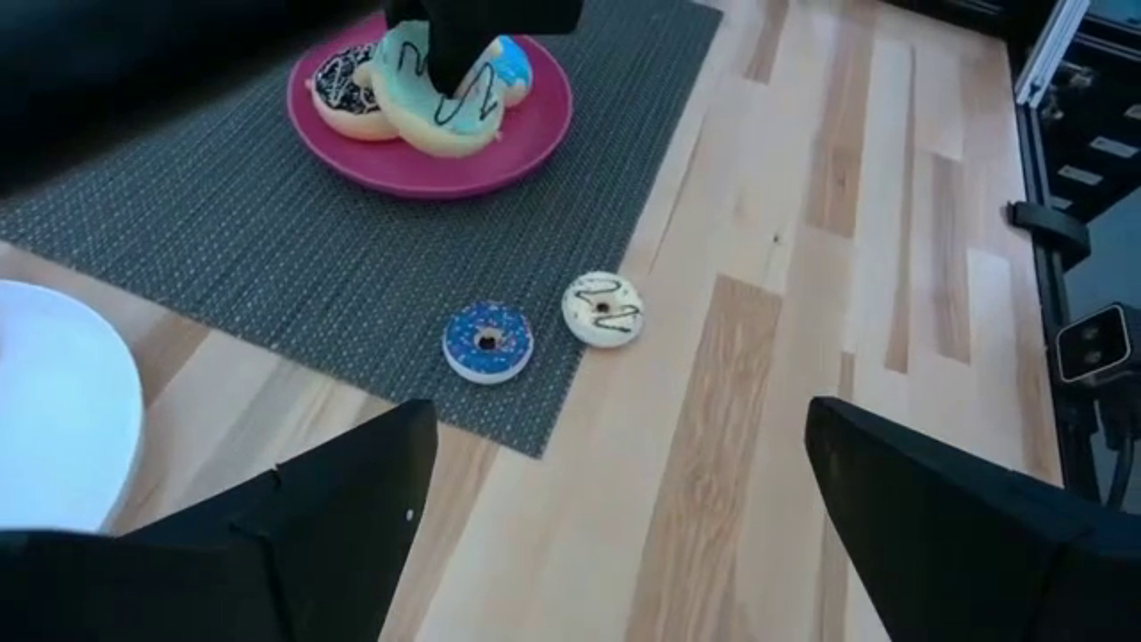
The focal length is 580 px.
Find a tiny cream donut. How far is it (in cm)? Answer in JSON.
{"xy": [603, 318], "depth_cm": 33.6}
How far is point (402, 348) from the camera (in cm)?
32.8
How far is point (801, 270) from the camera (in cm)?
40.1
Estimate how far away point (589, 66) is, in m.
0.484
